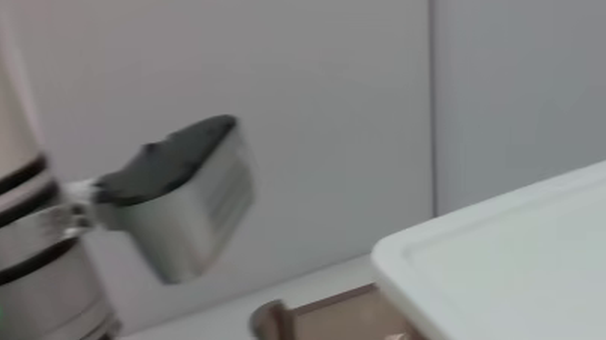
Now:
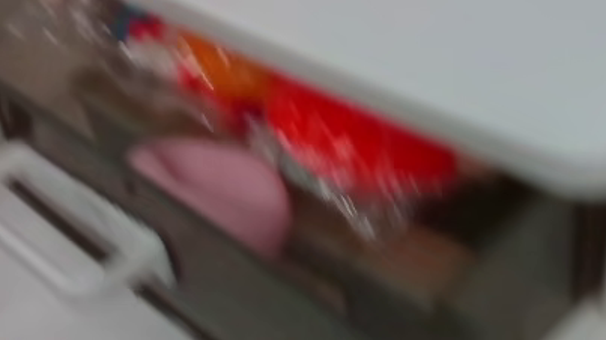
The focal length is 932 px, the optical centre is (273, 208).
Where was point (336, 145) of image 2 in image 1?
out of view
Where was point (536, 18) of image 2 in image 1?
out of view
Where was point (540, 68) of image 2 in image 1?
out of view
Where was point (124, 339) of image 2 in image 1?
out of view
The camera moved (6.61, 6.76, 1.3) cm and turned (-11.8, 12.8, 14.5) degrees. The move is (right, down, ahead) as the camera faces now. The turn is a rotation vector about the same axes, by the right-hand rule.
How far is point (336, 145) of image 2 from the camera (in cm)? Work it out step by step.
In image 1: out of view, so can't triangulate
Depth ≈ 36.4 cm
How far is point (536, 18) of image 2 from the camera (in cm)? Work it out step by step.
In image 1: out of view, so can't triangulate
Depth ≈ 30.0 cm
